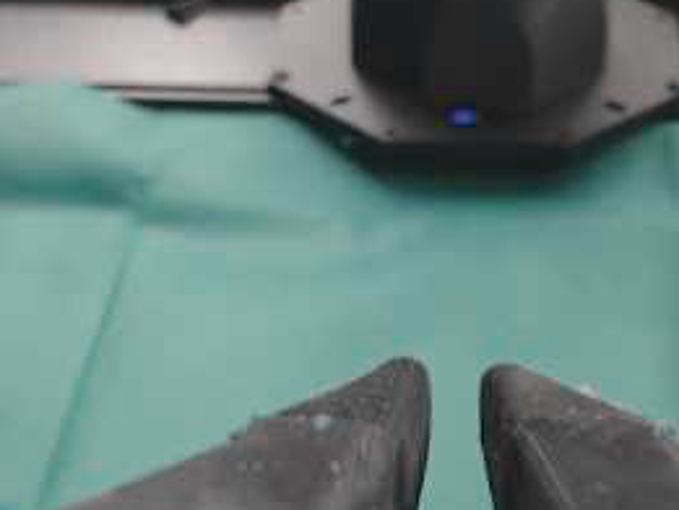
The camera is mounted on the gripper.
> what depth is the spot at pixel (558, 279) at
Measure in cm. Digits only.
71.0
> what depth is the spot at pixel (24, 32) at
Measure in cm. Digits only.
92.1
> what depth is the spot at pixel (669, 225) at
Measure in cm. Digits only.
74.2
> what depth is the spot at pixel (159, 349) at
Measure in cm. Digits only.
67.6
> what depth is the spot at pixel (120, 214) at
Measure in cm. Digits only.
75.3
